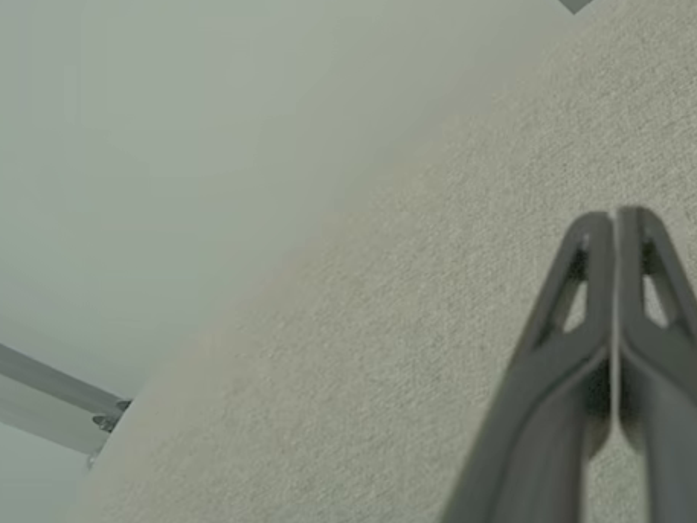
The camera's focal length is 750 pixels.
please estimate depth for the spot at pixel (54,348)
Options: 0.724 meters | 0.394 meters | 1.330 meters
1.330 meters

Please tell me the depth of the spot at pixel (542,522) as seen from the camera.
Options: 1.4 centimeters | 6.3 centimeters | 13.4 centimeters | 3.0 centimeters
6.3 centimeters

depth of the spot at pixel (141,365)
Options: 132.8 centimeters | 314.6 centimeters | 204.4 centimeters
132.8 centimeters

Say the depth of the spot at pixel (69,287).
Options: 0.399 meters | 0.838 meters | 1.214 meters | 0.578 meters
1.214 meters

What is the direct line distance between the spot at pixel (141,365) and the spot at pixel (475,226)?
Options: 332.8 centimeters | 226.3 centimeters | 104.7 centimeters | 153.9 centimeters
104.7 centimeters

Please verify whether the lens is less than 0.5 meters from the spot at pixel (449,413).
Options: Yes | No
Yes

